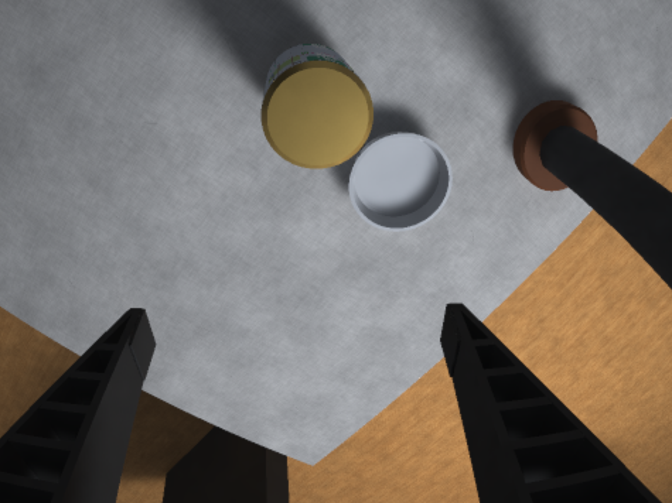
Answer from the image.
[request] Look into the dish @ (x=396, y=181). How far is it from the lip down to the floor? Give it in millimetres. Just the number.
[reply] 17
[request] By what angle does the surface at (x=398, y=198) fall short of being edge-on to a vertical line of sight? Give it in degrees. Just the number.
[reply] 90
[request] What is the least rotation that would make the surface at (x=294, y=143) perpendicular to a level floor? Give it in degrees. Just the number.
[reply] 90
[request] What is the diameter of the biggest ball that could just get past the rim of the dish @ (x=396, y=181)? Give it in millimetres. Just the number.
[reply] 89
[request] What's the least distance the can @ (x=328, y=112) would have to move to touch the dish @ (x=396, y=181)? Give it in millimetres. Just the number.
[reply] 32
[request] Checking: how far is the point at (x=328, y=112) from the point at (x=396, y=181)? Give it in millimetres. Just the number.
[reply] 158
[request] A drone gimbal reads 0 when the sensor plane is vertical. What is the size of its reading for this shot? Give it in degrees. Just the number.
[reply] 59
